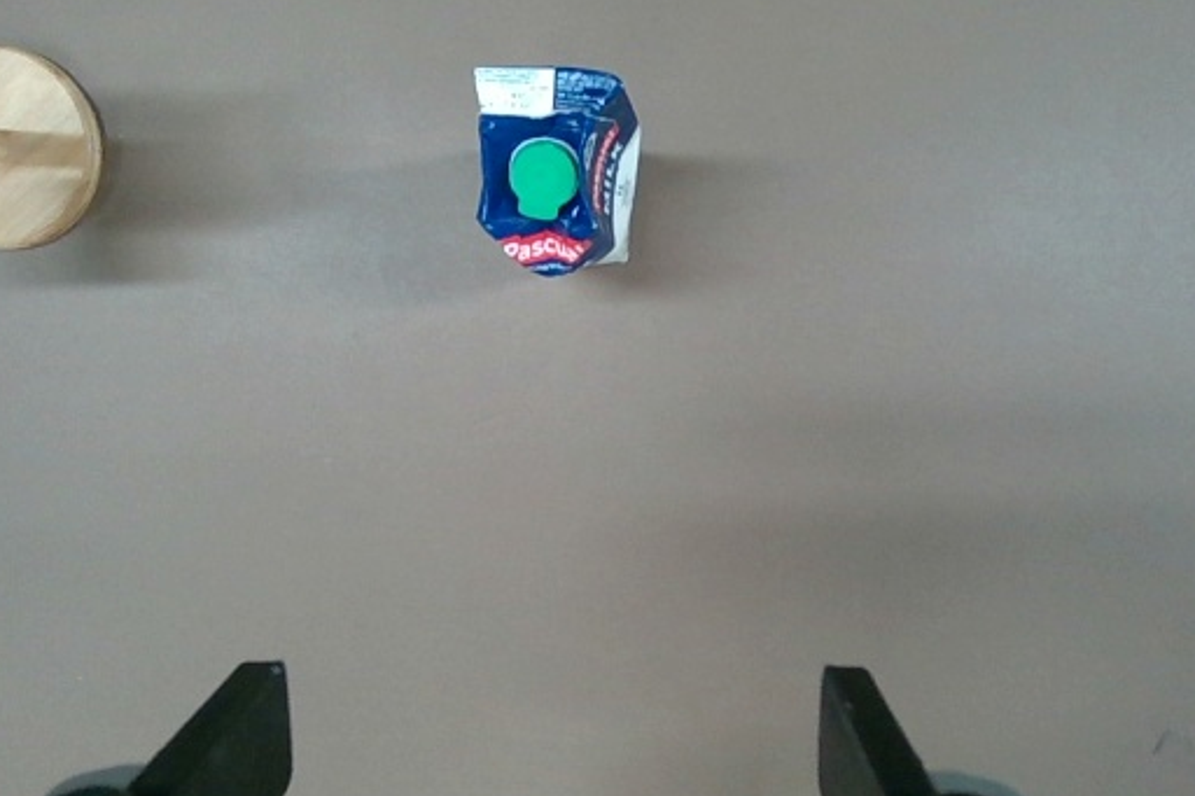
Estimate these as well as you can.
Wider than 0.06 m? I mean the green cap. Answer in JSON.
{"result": false}
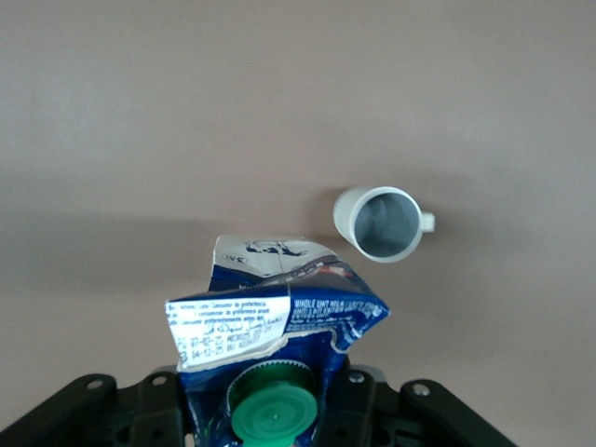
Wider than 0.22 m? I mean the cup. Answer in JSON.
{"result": false}
